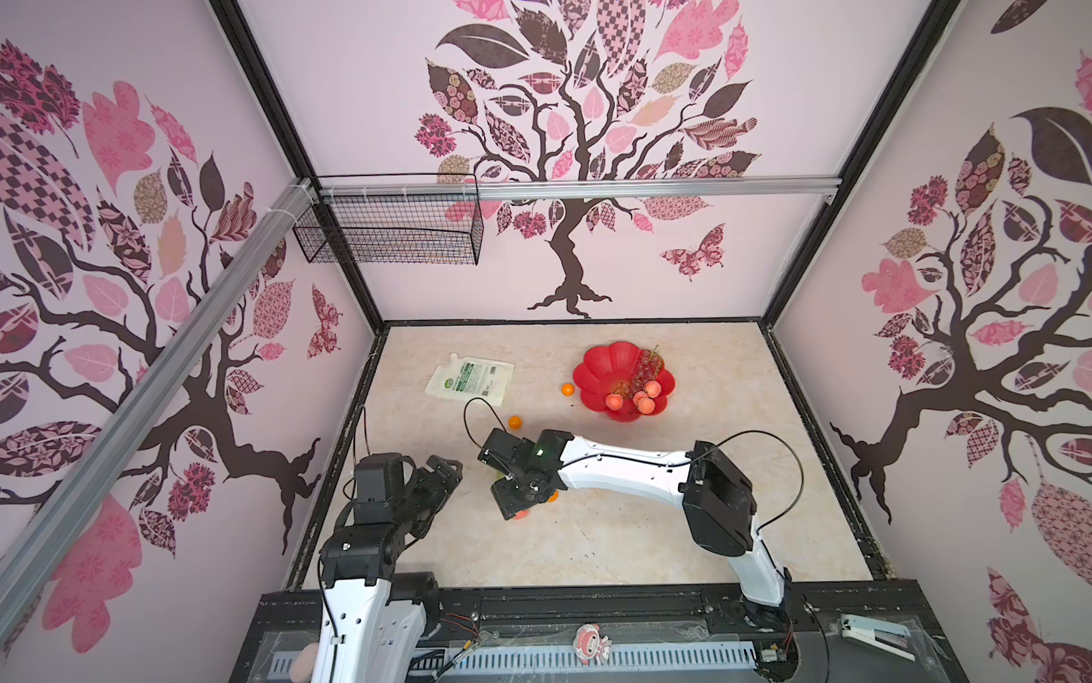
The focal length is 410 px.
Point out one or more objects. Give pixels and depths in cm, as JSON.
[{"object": "purple grape bunch", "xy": [650, 363], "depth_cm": 105.8}, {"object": "peach", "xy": [653, 389], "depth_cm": 103.1}]
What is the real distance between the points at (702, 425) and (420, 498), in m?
0.69
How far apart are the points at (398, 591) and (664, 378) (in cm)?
73.4
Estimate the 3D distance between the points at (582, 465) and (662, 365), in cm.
56.9
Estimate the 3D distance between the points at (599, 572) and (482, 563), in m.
0.23
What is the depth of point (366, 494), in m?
0.55
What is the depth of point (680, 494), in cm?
49.4
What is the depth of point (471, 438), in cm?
65.1
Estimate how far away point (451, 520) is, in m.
0.88
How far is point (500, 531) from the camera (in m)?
0.86
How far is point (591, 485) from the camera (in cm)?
58.6
